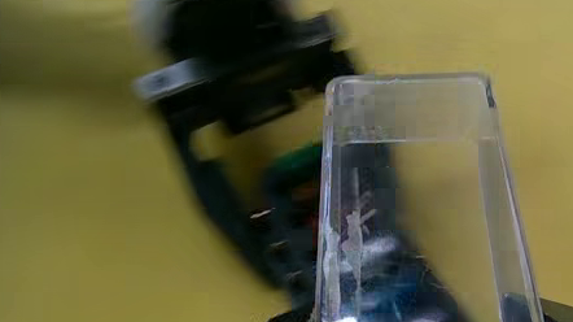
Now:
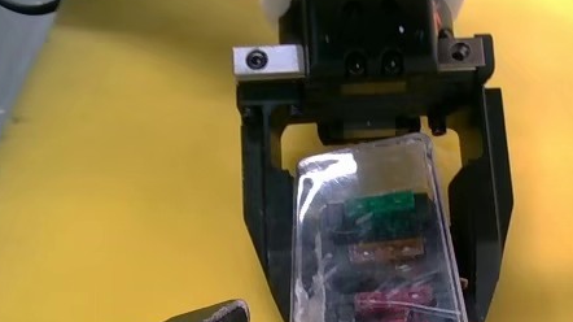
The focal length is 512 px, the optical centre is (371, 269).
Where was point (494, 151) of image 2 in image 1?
hidden
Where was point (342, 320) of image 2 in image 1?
moved
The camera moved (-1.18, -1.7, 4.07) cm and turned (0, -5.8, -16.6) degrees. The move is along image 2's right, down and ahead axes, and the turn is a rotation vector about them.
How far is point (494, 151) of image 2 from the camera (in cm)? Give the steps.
Match in image 1: hidden, so can't triangulate
Depth by eye ≈ 15.0 cm
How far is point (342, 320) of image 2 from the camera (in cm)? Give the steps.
Match in image 1: it moved, so can't triangulate
Depth by eye ≈ 12.1 cm
